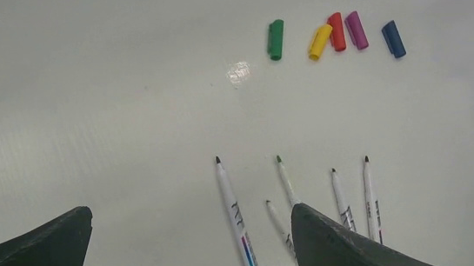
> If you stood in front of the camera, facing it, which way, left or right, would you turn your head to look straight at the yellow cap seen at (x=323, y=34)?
Left
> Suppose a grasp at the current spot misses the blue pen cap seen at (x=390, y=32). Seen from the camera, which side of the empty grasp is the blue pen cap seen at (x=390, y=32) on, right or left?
Right
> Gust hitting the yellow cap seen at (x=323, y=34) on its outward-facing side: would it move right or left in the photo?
Left
